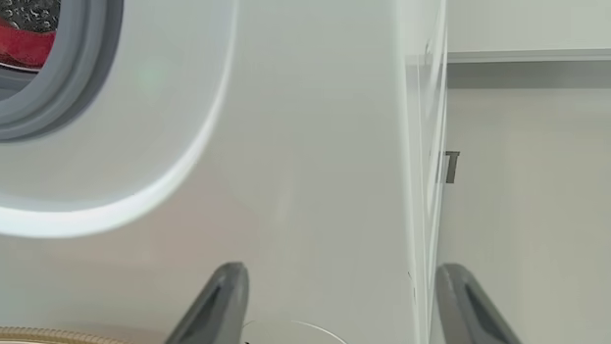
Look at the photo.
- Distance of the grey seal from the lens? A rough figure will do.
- 255 millimetres
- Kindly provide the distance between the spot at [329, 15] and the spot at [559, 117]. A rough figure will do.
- 662 millimetres
